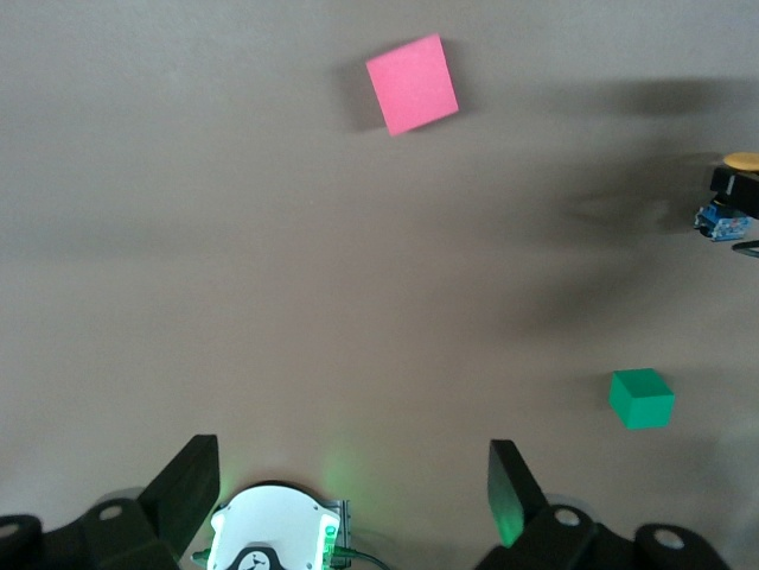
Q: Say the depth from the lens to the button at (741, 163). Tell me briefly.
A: Maybe 0.399 metres.
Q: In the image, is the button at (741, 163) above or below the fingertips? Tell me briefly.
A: In the image, the button at (741, 163) is above the fingertips.
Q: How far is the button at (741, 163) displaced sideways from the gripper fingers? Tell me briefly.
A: Roughly 0.324 metres right for the button at (741, 163).
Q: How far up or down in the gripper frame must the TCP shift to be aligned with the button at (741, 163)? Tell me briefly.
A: 0.152 metres up relative to the gripper axis.
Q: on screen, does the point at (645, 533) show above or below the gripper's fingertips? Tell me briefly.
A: In the photo, the point at (645, 533) is below the gripper's fingertips.
